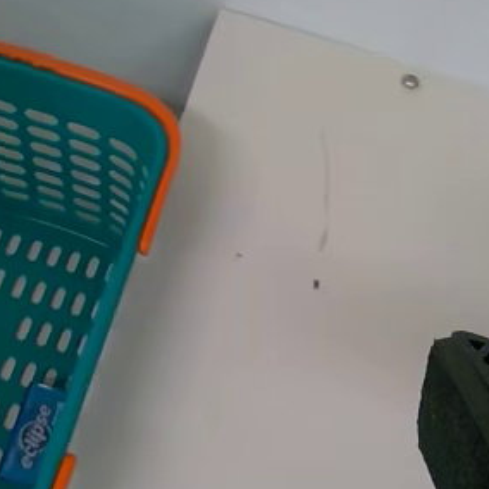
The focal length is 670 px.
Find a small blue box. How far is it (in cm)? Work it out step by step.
Position in the image: (43, 400)
Edges: (14, 480), (48, 388)
Size in pixels = sqrt((48 - 14)^2 + (480 - 388)^2) = 98 px
Physical size: about 7.4 cm
Depth = focal length * physical size / size in pixels = 670 * 7.4 / 98 = 50.6 cm
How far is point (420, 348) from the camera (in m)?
0.468
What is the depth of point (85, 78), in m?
0.453
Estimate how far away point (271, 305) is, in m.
0.466
